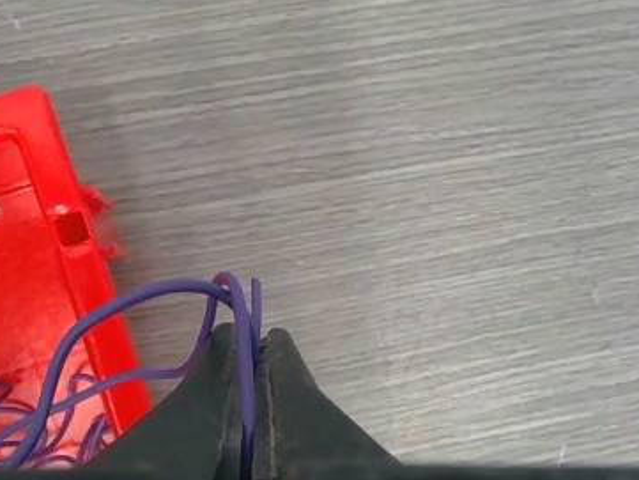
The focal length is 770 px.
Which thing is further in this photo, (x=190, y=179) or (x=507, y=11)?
(x=507, y=11)

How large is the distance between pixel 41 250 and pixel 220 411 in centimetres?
16.8

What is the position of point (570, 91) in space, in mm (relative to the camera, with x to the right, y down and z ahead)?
(89, -53, 279)

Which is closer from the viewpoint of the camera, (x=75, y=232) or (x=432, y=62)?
(x=75, y=232)

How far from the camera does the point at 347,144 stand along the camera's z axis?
265 mm

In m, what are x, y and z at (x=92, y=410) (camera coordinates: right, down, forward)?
(-0.073, 0.055, 0.242)

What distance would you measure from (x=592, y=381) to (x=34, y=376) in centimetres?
19.2

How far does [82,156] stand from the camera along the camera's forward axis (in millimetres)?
250

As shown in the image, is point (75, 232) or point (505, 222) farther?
point (505, 222)

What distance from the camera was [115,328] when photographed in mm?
179

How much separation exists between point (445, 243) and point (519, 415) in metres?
0.066

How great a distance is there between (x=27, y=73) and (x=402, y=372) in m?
0.162

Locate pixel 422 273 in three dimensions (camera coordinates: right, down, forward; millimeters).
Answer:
(35, 12, 268)

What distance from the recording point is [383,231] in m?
0.266

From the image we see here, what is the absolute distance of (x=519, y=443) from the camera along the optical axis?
27.2cm

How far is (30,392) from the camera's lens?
243mm

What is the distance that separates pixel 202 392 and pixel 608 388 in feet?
0.696

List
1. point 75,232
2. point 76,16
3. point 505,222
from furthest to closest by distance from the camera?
point 505,222
point 76,16
point 75,232

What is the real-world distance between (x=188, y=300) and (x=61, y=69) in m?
0.088

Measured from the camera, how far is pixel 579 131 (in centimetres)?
27.9

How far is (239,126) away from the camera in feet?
0.850

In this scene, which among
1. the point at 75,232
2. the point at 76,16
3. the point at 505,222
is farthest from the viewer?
the point at 505,222

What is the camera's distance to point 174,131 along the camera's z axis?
0.255 m
